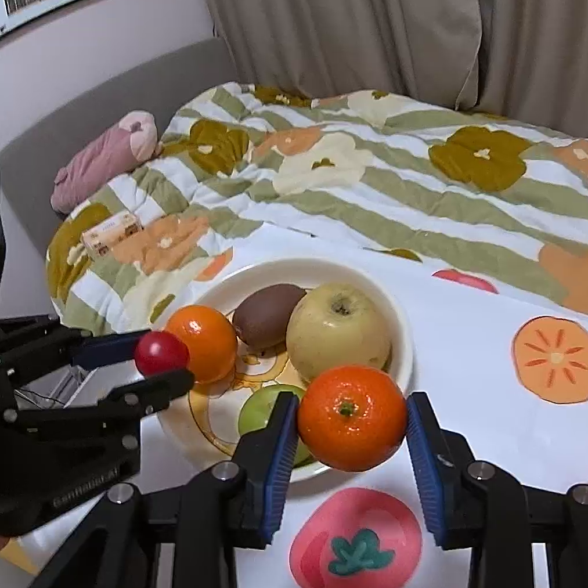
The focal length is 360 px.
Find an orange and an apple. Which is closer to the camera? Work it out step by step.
Orange: at (352, 409), depth ≈ 10.7 cm
Apple: at (336, 325), depth ≈ 21.8 cm
Comparison: 10.7 < 21.8
Closer: orange
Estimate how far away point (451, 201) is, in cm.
70.0
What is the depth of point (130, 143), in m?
0.79
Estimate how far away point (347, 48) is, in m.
1.04
